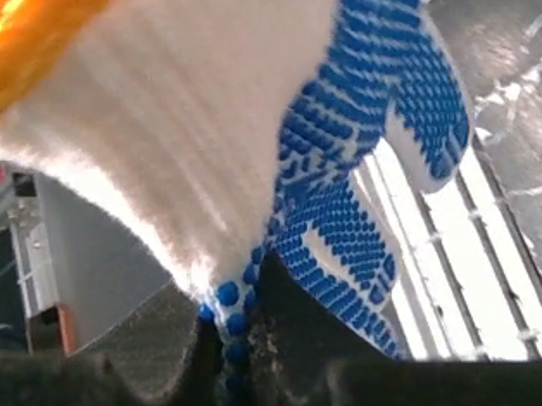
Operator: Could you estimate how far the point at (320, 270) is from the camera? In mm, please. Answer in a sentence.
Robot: In this image, the depth of the point at (320, 270) is roughly 142 millimetres.
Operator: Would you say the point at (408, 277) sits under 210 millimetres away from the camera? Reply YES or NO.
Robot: NO
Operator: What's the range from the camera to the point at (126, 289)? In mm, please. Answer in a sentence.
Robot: Measured from the camera, the point at (126, 289) is 649 millimetres away.
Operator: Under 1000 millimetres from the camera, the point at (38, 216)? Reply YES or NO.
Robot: YES
